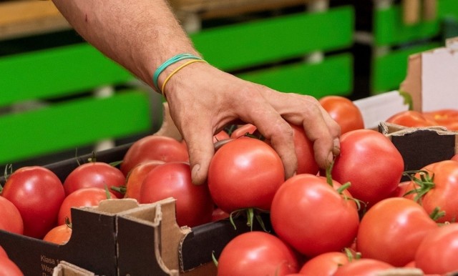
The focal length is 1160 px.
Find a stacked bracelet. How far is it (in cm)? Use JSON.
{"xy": [172, 62], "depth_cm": 114.6}
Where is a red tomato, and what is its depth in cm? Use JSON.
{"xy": [313, 216], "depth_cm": 98.6}
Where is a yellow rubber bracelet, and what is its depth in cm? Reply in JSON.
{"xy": [177, 71], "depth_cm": 113.2}
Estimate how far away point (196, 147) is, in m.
1.074
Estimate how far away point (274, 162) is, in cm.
104.3
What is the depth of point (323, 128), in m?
1.089
